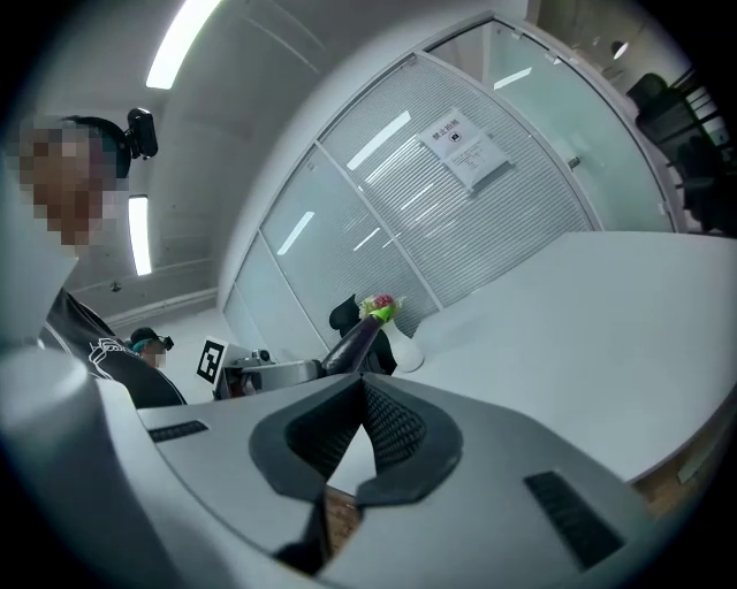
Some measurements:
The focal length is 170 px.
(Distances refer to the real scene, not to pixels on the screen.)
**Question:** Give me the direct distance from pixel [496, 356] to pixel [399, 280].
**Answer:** 84.2 cm

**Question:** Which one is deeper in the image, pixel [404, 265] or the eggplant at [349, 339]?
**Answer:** pixel [404, 265]

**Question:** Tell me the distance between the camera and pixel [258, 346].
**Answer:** 235.9 cm

